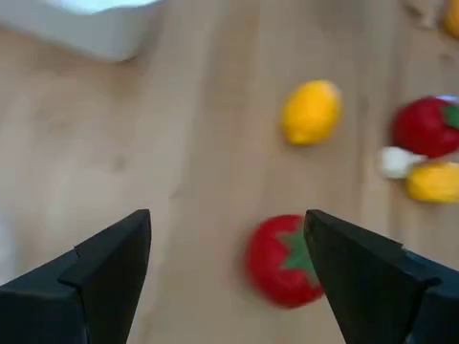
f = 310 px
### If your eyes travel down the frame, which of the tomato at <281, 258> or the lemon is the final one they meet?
The tomato.

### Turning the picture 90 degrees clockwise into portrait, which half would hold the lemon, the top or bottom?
Bottom.

